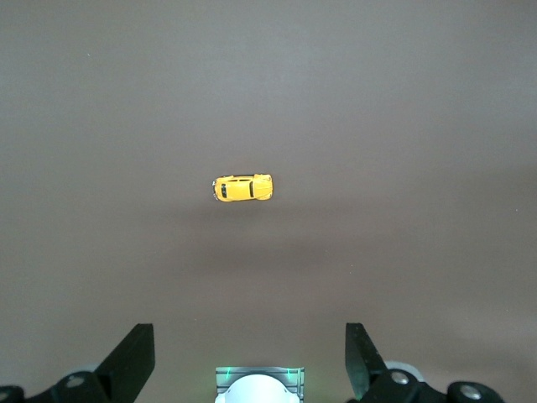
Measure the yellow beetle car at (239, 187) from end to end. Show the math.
Real span ~ 10.7 cm
Edges: (213, 188), (272, 186)
Span in the image = sqrt((272 - 213)**2 + (188 - 186)**2) = 59 px
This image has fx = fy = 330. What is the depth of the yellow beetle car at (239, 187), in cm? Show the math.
Depth = focal length * real span / span in the image = 330 * 10.7 / 59 = 59.8 cm
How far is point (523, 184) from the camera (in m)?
0.620
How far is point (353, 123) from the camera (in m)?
0.589
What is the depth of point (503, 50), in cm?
56.2
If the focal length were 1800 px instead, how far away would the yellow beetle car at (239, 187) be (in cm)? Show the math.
Depth = focal length * real span / span in the image = 1800 * 10.7 / 59 = 326.4 cm
